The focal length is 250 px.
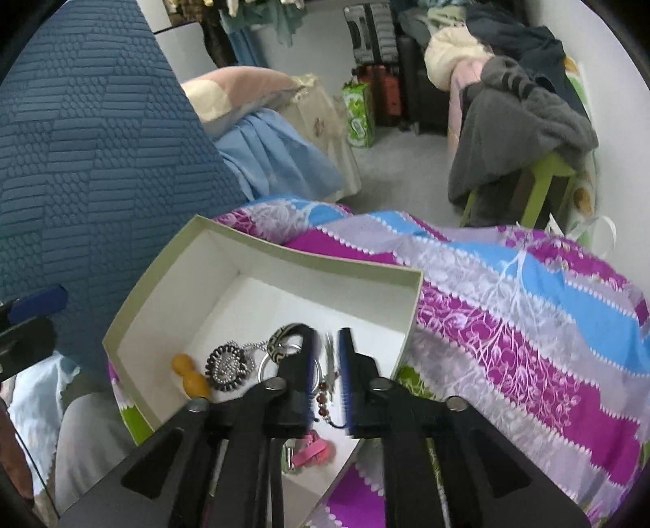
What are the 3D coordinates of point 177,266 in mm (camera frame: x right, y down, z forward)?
(-160, -5, 243)

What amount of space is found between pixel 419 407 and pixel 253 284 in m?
0.27

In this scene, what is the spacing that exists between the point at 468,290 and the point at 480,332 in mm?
47

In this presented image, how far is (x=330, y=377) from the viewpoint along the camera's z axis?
220mm

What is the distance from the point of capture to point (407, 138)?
123.4 centimetres

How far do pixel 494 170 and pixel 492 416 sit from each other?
1.804ft

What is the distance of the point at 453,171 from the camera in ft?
2.29

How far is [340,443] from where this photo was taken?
0.586 ft

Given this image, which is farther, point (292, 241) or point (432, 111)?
point (432, 111)

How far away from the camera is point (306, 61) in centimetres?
154.3

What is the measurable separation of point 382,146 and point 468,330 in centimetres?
125.8

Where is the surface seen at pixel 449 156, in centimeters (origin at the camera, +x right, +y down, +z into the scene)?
(57.1, -51.7, 94.1)

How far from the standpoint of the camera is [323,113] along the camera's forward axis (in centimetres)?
57.5

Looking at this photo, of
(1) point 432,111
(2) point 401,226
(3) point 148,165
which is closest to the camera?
(3) point 148,165

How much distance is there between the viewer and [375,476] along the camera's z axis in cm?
14.5

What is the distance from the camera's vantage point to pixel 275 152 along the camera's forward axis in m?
0.42

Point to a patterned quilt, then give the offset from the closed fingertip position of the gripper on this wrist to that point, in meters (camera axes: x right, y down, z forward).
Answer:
(528, 309), offset (0.218, 0.004, 0.068)

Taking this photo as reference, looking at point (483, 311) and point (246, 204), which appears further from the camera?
point (246, 204)
